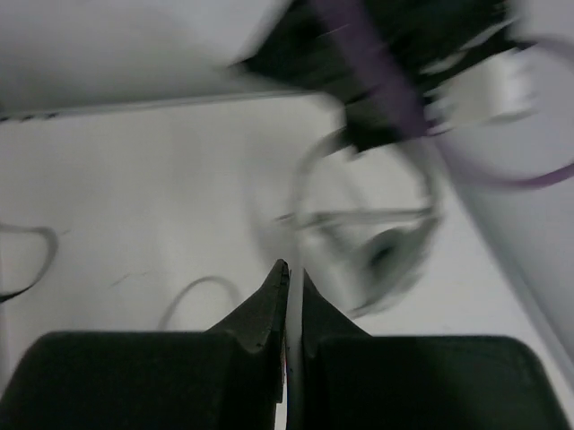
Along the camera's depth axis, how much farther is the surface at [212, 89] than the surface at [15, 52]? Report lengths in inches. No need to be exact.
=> 7
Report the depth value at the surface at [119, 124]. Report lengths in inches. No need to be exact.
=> 20
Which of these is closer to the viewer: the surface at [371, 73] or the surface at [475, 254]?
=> surface at [371, 73]
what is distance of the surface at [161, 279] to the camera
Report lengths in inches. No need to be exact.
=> 17
